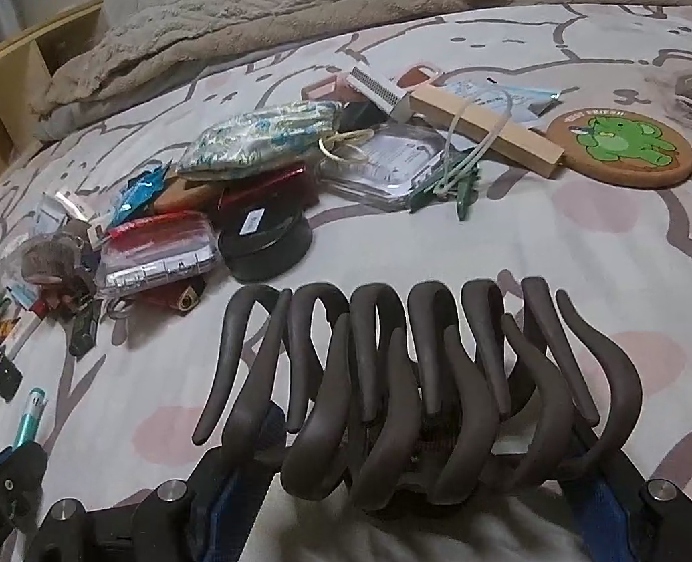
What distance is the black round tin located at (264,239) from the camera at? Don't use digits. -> Twenty centimetres.
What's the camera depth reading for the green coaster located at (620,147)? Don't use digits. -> Nineteen centimetres.
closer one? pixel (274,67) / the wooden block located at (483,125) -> The wooden block located at (483,125).
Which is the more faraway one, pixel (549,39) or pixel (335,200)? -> Pixel (549,39).
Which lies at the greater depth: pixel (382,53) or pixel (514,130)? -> Pixel (382,53).
